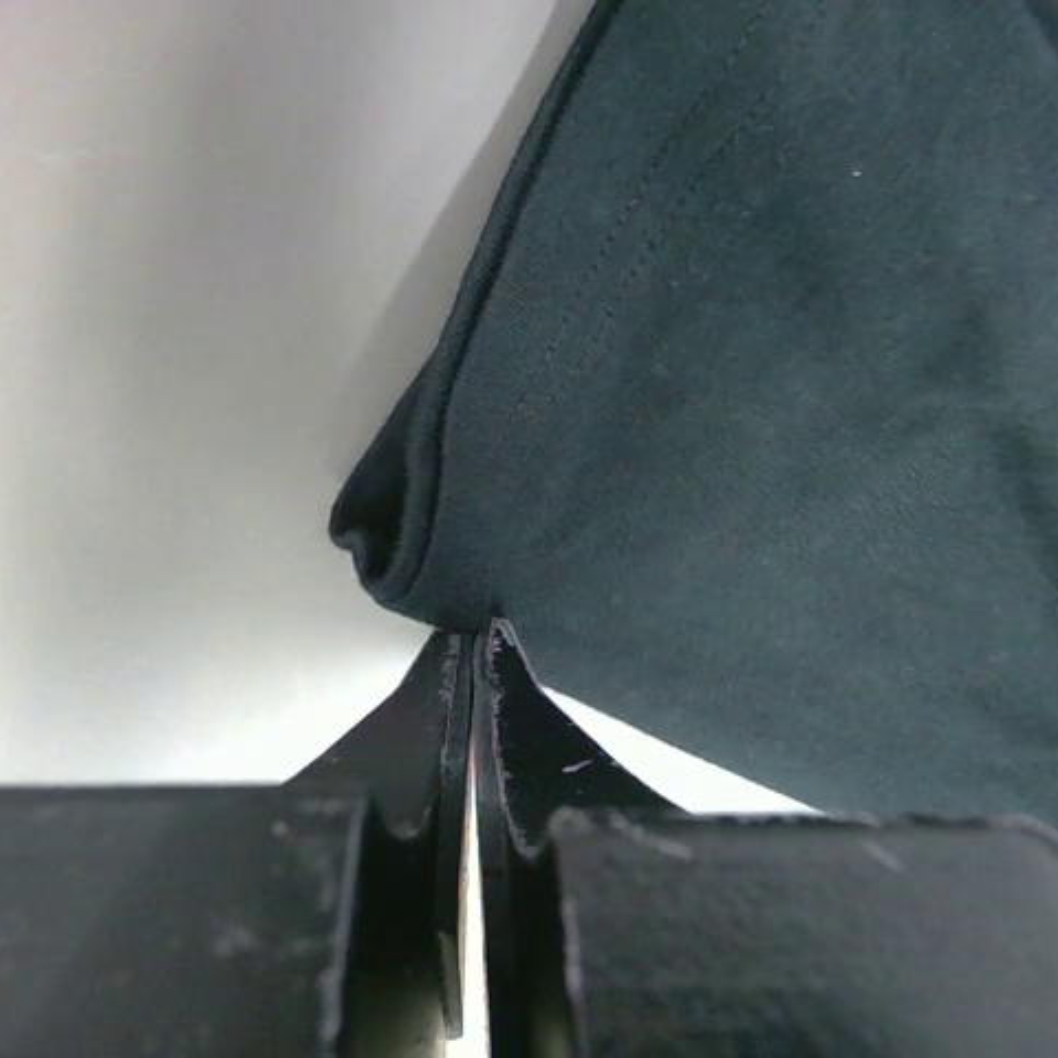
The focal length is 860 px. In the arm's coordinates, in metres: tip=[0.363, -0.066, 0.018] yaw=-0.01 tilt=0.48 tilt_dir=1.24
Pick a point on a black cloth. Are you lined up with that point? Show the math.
Black cloth: at (776, 419)
Going straight down, the gripper lands at: (472, 638)
Gap right in the picture: about 0.050 m
Gap up in the picture: about 0.037 m
Picture right, in the arm's axes = (cos(yaw), sin(yaw)) = (cos(-0.01), sin(-0.01)) = (1.000, -0.010)
Picture up, in the arm's axes = (-sin(yaw), cos(yaw)) = (0.010, 1.000)
Move = gap right * picture right + gap up * picture up = 0.050 * (1.000, -0.010) + 0.037 * (0.010, 1.000) = (0.050, 0.036) m
Target = tip + move = (0.363, -0.066) + (0.050, 0.036) = (0.413, -0.030) m
Length of the move = sqrt(0.050^2 + 0.036^2) = 0.062 m
Lined up (within 0.02 m)? 0.062 >= 0.02, so no
